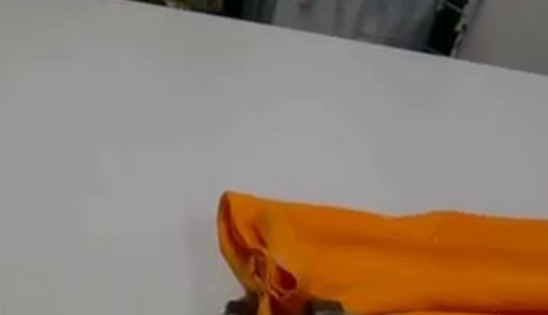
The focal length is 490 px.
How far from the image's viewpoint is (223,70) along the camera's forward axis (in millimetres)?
439

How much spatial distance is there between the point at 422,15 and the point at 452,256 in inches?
80.66

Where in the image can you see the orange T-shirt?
(447, 272)

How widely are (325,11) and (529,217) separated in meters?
1.480

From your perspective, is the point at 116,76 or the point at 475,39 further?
the point at 475,39

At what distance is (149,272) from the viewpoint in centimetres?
22.2

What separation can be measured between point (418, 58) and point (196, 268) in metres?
0.445

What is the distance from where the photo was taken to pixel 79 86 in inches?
14.11

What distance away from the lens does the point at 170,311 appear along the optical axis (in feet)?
0.675

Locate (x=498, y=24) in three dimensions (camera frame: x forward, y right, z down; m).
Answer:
(2.239, 0.995, -0.586)

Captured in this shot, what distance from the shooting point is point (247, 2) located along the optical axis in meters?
1.795

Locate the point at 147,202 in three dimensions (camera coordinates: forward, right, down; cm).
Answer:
(26.4, -6.9, 2.5)

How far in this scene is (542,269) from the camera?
282mm

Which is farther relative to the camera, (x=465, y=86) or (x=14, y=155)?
(x=465, y=86)

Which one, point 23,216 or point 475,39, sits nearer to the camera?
point 23,216

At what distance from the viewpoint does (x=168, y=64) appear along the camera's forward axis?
0.426 metres

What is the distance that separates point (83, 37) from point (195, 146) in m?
0.190

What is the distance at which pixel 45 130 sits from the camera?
11.91 inches
